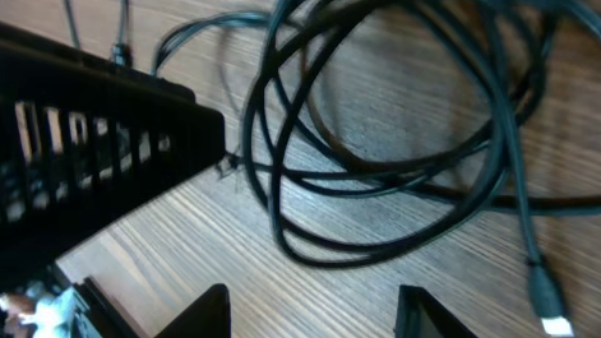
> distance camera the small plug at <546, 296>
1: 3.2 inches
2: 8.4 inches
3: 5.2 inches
3: 5.2 inches
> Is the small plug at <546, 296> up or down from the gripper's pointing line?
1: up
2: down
2: down
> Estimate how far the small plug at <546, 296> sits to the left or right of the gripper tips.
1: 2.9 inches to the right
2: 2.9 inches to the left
1: 2.9 inches to the right
